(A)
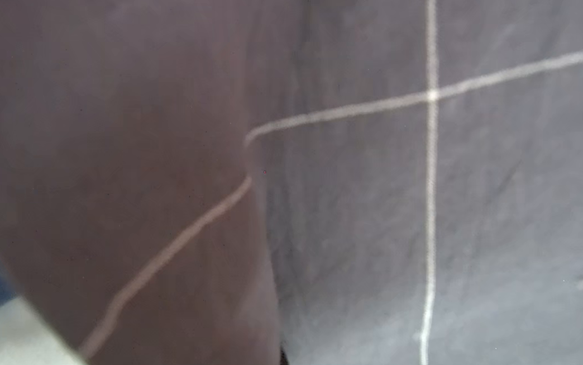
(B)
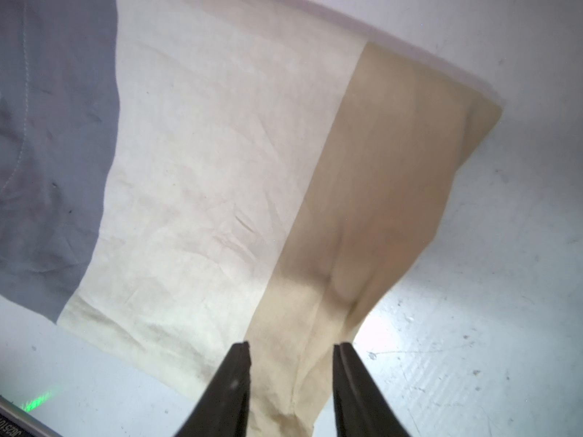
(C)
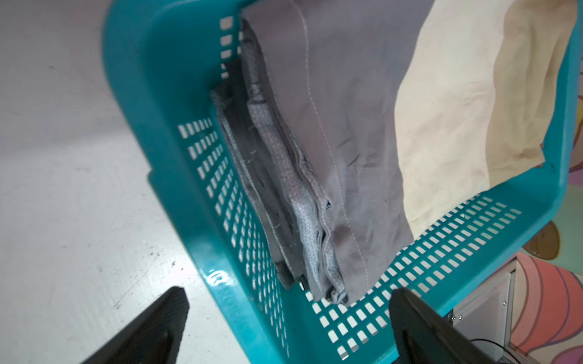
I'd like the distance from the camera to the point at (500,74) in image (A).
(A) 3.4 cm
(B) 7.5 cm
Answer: B
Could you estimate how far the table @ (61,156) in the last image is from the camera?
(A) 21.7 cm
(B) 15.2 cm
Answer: B
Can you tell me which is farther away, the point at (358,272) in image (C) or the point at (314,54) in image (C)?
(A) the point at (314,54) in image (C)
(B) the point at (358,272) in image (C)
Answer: B
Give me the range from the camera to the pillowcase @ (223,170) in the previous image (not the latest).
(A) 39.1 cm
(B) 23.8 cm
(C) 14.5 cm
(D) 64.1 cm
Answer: C
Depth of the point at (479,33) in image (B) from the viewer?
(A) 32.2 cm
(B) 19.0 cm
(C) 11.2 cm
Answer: C
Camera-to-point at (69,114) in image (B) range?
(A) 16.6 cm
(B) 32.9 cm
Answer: A
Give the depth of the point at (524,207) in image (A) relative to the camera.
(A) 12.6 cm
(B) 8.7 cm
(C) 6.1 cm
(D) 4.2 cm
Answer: B
